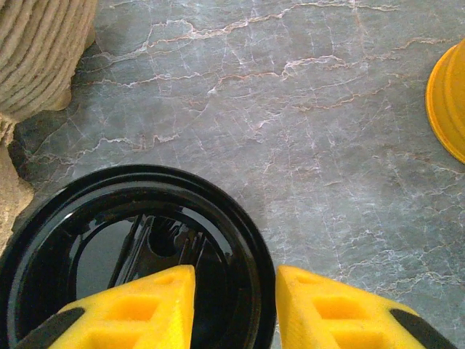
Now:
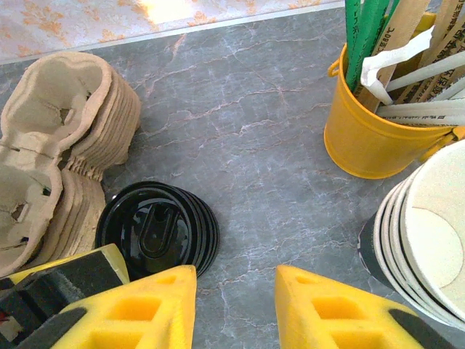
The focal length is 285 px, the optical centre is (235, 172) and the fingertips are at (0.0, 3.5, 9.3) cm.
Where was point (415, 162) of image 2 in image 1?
out of view
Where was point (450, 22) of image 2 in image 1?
out of view
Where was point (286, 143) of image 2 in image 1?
[362, 101]
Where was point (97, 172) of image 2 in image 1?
[3, 126]
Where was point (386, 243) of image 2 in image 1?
out of view
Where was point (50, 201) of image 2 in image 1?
out of view
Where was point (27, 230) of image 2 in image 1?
out of view
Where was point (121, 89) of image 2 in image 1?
out of view
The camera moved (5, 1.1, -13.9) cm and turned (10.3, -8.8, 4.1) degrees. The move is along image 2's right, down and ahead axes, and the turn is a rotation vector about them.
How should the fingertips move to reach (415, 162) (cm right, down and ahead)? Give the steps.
Match in image 1: out of view, so can't triangulate
Estimated depth ≈ 28.1 cm
Right of the camera ≈ 18.0 cm
Down from the camera ≈ -1.0 cm
Offset = (right, down, depth) − fingertips = (18.0, -1.0, 28.1) − (0.0, 3.5, 9.3) = (18.0, -4.5, 18.8) cm
Would closing now pinch that exact spot? no
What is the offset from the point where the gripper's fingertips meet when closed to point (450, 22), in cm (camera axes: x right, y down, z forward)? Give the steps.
Match in image 1: out of view, so can't triangulate
Estimated depth ≈ 18.6 cm
Right of the camera ≈ 14.2 cm
Down from the camera ≈ -9.9 cm
Offset = (right, down, depth) − fingertips = (14.2, -9.9, 18.6) − (0.0, 3.5, 9.3) = (14.2, -13.4, 9.3) cm
Would closing now pinch that exact spot? no
